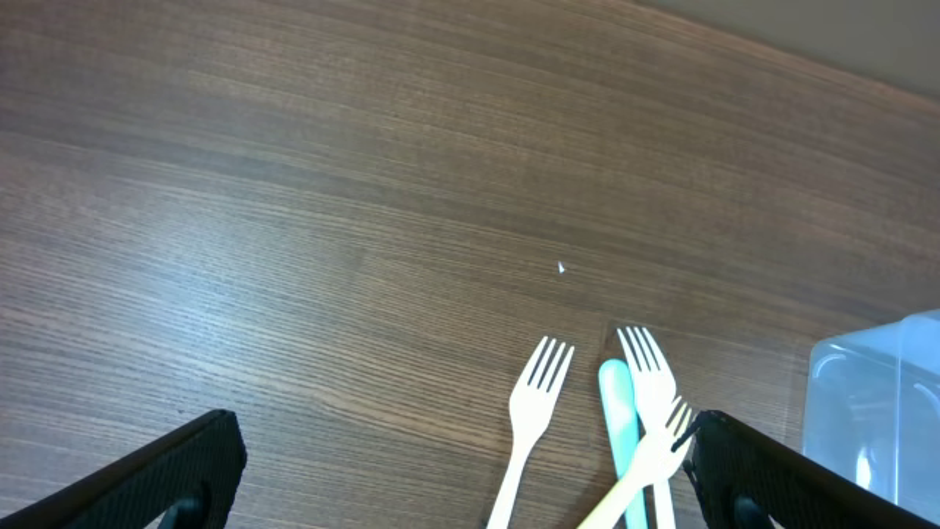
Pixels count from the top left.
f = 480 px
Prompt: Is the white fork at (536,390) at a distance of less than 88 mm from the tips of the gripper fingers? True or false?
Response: False.

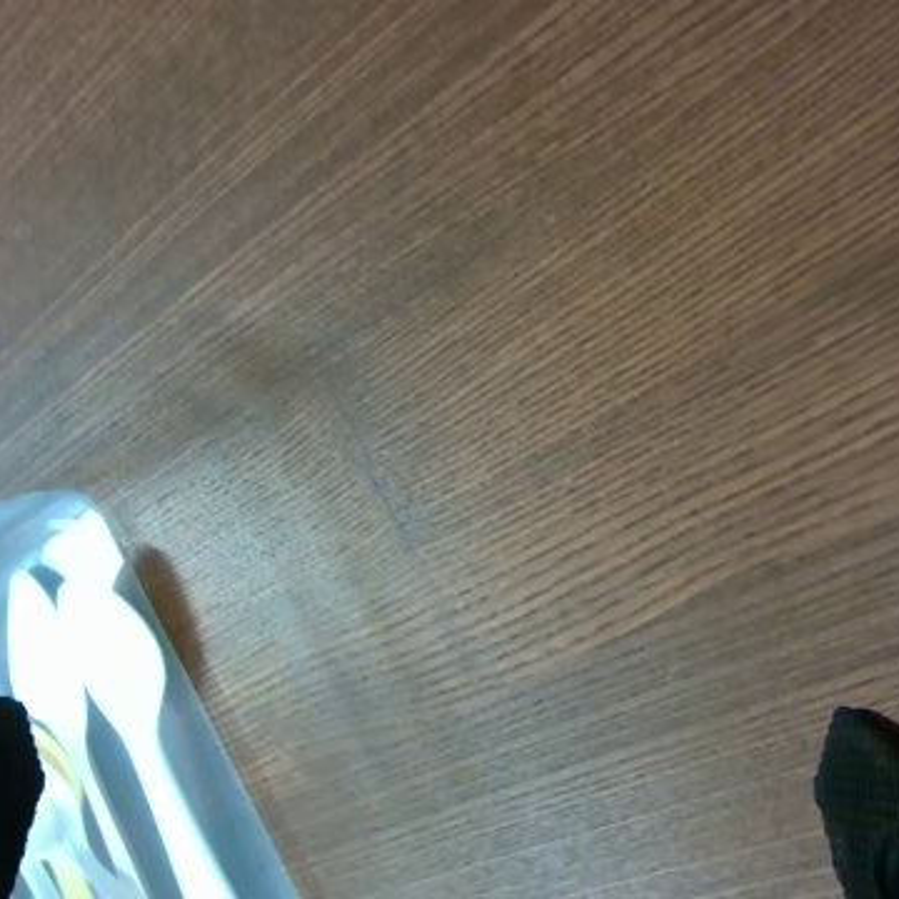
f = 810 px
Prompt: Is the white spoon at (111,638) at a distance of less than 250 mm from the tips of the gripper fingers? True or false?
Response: True.

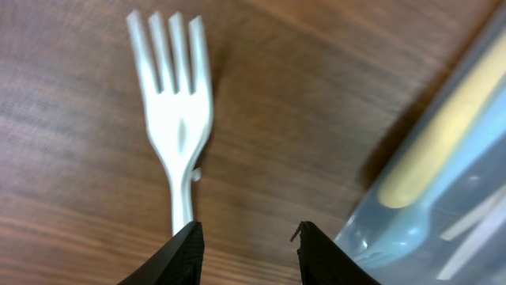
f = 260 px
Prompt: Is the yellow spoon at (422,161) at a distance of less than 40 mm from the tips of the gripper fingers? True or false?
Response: False.

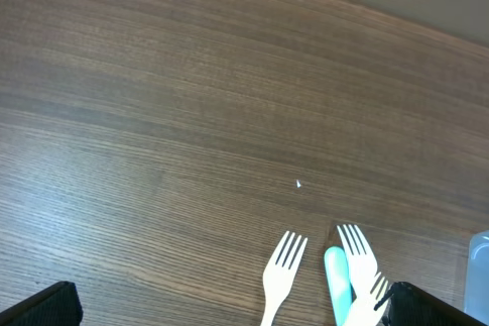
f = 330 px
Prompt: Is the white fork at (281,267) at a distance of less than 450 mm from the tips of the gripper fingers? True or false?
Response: True.

